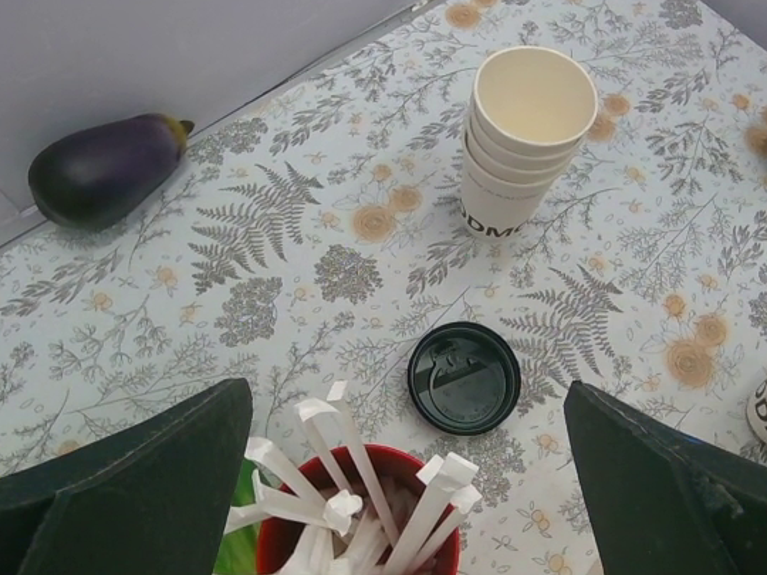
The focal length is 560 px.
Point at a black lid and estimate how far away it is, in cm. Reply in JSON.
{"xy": [463, 368], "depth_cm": 46.1}
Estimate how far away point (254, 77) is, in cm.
56.9
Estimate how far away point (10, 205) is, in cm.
49.3
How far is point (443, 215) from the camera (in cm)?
53.5
